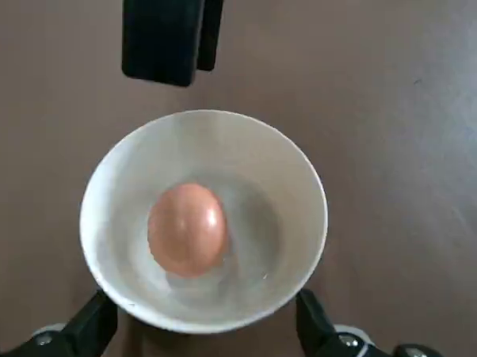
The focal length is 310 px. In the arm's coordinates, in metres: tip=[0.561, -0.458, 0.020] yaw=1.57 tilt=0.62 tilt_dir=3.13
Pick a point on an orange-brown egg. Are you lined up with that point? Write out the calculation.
Orange-brown egg: pixel (187, 230)
Where the gripper would land if lowered vertically: (209, 298)
Gap right in the picture ≈ -0.009 m
Gap up in the picture ≈ 0.025 m
Picture right, in the arm's axes = (cos(yaw), sin(yaw)) = (cos(1.57), sin(1.57)) = (0.001, 1.000)
Picture up, in the arm's axes = (-sin(yaw), cos(yaw)) = (-1.000, 0.001)
Move = gap right * picture right + gap up * picture up = -0.009 * (0.001, 1.000) + 0.025 * (-1.000, 0.001) = (-0.025, -0.009) m
New position = tip + move = (0.561, -0.458) + (-0.025, -0.009) = (0.536, -0.467) m
Distance to move = sqrt((-0.025)^2 + (-0.009)^2) = 0.027 m
Lined up (within 0.02 m)? 0.027 >= 0.02, so no
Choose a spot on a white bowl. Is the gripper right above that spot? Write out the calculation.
White bowl: pixel (288, 170)
Where the gripper would land if lowered vertically: (209, 298)
Gap right in the picture ≈ 0.043 m
Gap up in the picture ≈ 0.063 m
Picture right, in the arm's axes = (cos(yaw), sin(yaw)) = (cos(1.57), sin(1.57)) = (0.001, 1.000)
Picture up, in the arm's axes = (-sin(yaw), cos(yaw)) = (-1.000, 0.001)
Move = gap right * picture right + gap up * picture up = 0.043 * (0.001, 1.000) + 0.063 * (-1.000, 0.001) = (-0.063, 0.043) m
New position = tip + move = (0.561, -0.458) + (-0.063, 0.043) = (0.498, -0.415) m
Distance to move = sqrt((-0.063)^2 + 0.043^2) = 0.076 m
Lined up (within 0.02 m)? 0.076 >= 0.02, so no
